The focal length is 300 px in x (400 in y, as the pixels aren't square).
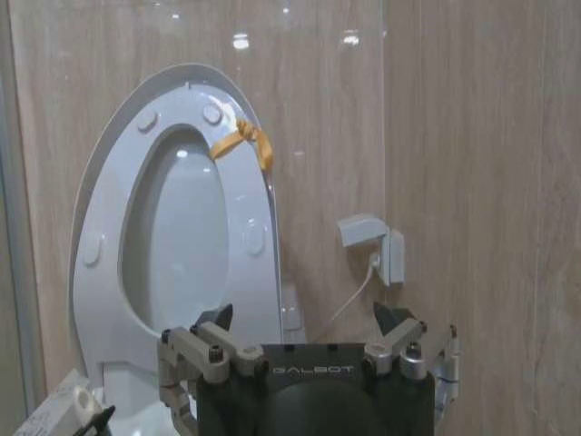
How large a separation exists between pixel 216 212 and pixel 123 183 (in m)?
0.17

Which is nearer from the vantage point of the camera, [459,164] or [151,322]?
[459,164]

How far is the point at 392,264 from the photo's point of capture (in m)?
0.65

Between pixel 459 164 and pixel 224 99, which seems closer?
pixel 459 164

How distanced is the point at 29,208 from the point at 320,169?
830mm

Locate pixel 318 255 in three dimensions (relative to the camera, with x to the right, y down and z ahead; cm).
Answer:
(6.7, 7.0, 80.2)

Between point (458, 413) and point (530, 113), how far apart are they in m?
0.35

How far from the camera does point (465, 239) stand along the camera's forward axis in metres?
0.44

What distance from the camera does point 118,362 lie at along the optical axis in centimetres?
54.6

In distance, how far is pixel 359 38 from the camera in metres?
0.80

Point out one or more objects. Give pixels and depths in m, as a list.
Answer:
- lid (176,227): 0.581 m

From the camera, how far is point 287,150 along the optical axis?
31.75 inches

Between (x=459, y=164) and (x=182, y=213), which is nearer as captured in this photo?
(x=459, y=164)

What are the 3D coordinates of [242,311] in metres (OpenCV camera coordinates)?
(-0.079, 0.105, 0.460)

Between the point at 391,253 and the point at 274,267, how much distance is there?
30.8 cm

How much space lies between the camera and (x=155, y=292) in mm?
561

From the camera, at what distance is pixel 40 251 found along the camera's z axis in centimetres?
81.9

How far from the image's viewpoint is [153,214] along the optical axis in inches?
22.82
